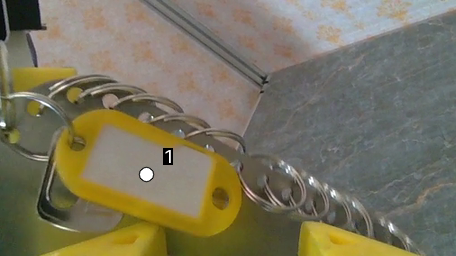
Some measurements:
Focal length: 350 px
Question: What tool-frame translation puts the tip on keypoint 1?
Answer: Left by 0.8 inches, up by 0.9 inches, back by 0.1 inches.

